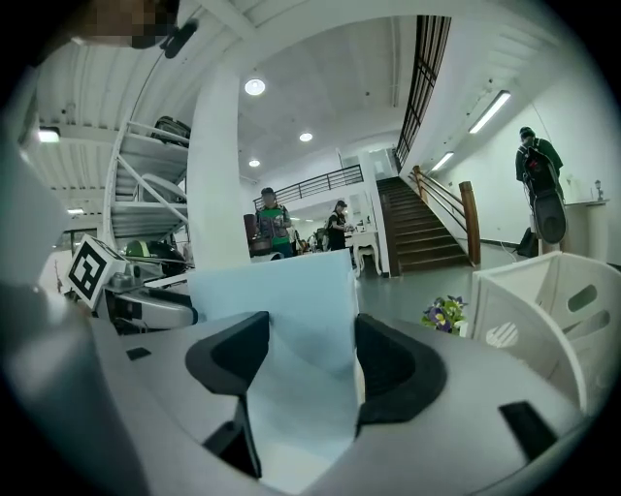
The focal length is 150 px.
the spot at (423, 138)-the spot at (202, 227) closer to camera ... the spot at (202, 227)
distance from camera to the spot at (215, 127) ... 0.68 m
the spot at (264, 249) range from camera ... 1.58 m
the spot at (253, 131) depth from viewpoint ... 4.70 m
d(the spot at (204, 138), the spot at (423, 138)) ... 3.97 m
